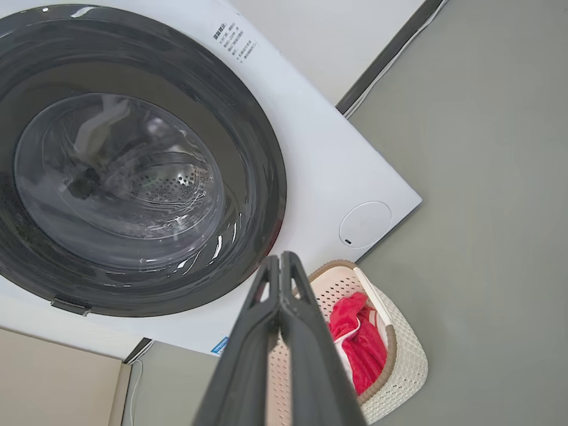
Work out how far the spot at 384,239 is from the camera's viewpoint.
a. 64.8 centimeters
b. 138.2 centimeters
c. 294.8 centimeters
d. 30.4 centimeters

a. 64.8 centimeters

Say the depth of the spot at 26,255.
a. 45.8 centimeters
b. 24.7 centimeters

a. 45.8 centimeters

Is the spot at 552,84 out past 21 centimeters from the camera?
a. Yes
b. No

a. Yes

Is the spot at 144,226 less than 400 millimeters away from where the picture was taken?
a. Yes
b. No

b. No

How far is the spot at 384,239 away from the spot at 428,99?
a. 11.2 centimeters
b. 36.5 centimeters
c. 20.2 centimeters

b. 36.5 centimeters

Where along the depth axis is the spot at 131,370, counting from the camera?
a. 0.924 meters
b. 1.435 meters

b. 1.435 meters

